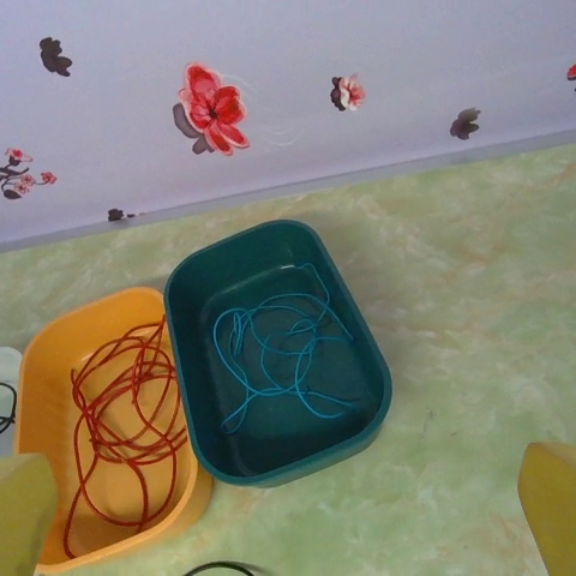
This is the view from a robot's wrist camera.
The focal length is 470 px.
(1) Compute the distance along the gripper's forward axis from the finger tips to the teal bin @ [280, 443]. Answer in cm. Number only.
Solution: 24.6
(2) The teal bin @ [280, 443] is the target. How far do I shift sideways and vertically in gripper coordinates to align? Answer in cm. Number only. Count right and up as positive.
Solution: (0.1, -22.3)
